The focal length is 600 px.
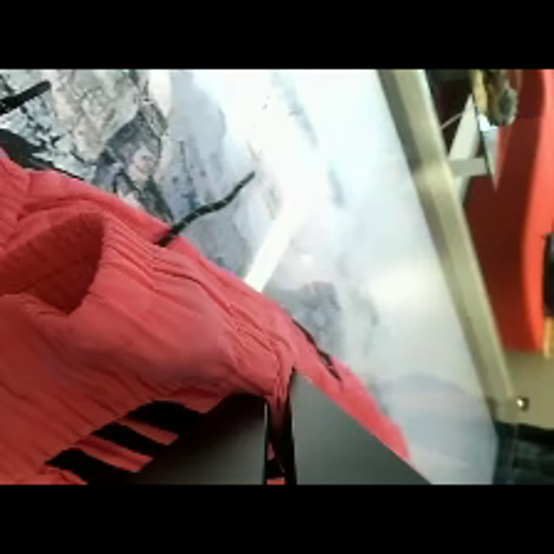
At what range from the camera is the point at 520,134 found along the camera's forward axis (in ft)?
11.747

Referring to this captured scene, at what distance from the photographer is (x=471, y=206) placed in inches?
129.91

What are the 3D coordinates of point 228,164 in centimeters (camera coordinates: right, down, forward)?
(-2.4, -9.6, 46.3)

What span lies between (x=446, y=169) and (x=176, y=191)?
0.578 metres

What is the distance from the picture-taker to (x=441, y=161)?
85.9 cm

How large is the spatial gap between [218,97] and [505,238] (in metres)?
2.895

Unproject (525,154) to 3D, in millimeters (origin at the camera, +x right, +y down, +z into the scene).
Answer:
(1543, -769, 3437)

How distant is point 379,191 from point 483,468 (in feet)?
2.096

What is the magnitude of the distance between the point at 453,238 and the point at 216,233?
592mm

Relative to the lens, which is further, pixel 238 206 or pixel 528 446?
pixel 528 446

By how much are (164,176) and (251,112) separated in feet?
0.411

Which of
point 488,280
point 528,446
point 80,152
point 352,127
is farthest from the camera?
point 488,280

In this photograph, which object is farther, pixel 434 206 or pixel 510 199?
pixel 510 199

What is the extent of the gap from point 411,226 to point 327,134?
25.0 centimetres

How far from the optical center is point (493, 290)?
3024 millimetres

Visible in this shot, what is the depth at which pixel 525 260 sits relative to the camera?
295.5 cm

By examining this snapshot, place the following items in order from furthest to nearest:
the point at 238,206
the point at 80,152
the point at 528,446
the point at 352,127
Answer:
the point at 528,446 → the point at 352,127 → the point at 238,206 → the point at 80,152

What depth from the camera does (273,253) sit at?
1.685ft

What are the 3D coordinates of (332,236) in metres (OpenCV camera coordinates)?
(0.075, -0.052, 0.607)

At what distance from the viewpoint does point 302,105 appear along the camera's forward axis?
0.562 metres

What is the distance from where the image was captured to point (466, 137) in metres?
3.312

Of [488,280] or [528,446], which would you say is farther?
[488,280]

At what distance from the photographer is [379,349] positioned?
27.61 inches
